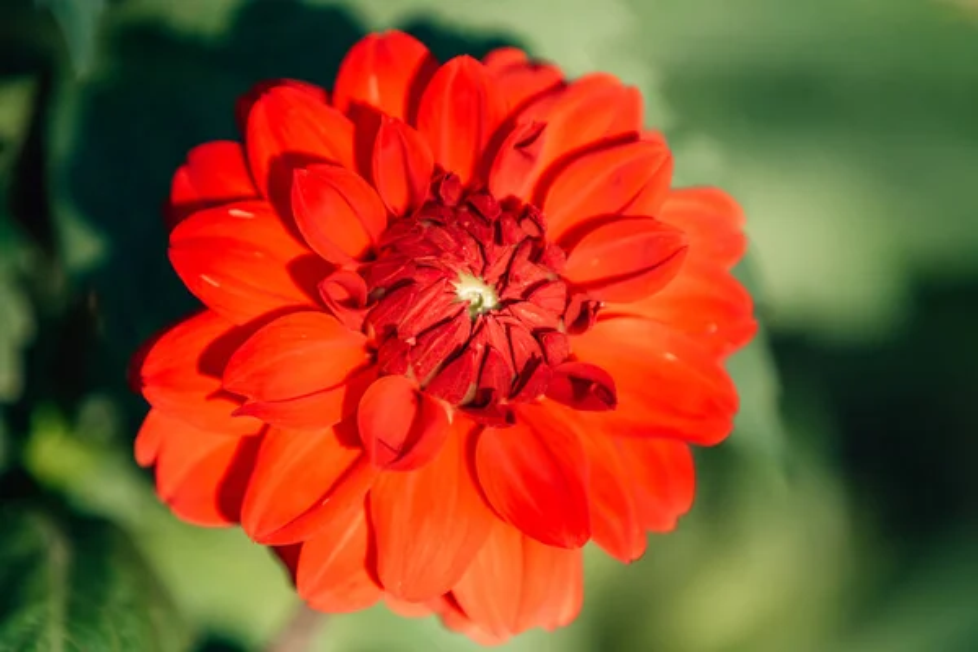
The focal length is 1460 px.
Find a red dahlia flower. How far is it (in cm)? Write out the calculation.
Position in the image: (444, 336)
Edge pixels: (140, 434), (742, 243)
Apparent size = √((742 − 140)² + (434 − 243)²) = 632 px
Physical size ≈ 9.6 cm
Depth = focal length × physical size ÷ apparent size = 1460 × 9.6 ÷ 632 = 22.2 cm
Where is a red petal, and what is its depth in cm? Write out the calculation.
Position in the image: (429, 522)
Edge pixels: (403, 599), (462, 418)
Apparent size = √((462 − 403)² + (599 − 418)²) = 190 px
Physical size ≈ 2.8 cm
Depth = focal length × physical size ÷ apparent size = 1460 × 2.8 ÷ 190 = 21.5 cm
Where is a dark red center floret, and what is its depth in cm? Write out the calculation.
Position in the image: (478, 305)
Edge pixels: (393, 224), (612, 406)
Apparent size = √((612 − 393)² + (406 − 224)²) = 285 px
Physical size ≈ 4.4 cm
Depth = focal length × physical size ÷ apparent size = 1460 × 4.4 ÷ 285 = 22.5 cm
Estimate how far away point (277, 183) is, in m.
0.223
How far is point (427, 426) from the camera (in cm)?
21.3
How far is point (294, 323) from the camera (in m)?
0.215
